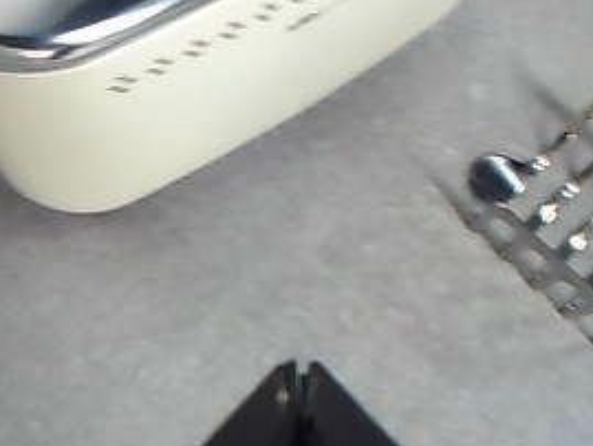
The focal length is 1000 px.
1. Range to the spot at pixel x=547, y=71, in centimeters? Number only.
49.4
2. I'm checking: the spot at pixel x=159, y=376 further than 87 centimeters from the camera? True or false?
false
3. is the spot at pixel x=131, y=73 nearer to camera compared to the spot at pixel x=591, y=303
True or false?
true
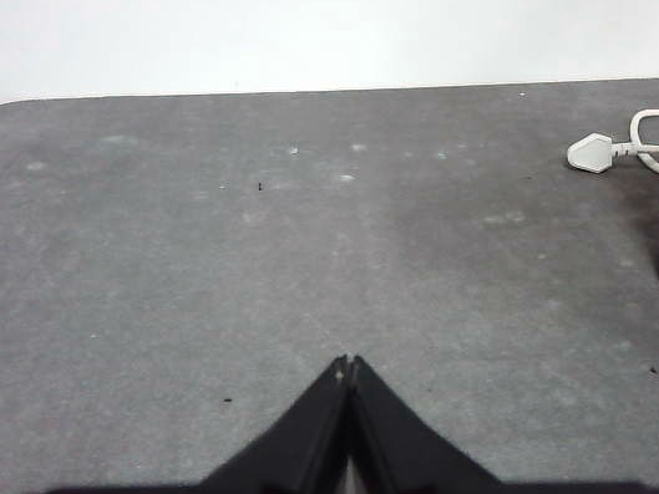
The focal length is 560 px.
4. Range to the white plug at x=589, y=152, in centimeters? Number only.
49.2
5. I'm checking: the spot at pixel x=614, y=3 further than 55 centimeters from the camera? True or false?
true
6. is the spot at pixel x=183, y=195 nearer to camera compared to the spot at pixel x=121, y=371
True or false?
false
